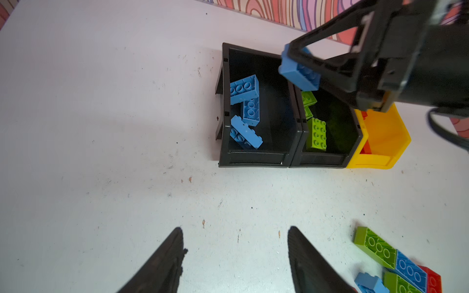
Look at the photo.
Query: Estimate the sideways and vertical offset of the lime green brick @ x=396, y=284 from the gripper's line of sight.
Result: 10.3 in right, then 8.7 in down.
Query: What forward advance puts the fingertips level with the lime green brick @ x=396, y=284?
Result: 3.0 in.
Query: Sideways move to line up with the lime green lego @ x=368, y=241, please.
Result: 9.0 in right.
Query: What's the forward offset of the yellow container @ x=385, y=131 from the fingertips along the tool axis?
Result: 10.1 in.
Query: Compute the lateral displacement of the black container @ x=279, y=128 from the center of the fingertips.
Result: 3.2 in right.
Query: Tell me the sideways distance I'd have to cover to line up with the yellow container @ x=385, y=131.
Result: 12.6 in right.
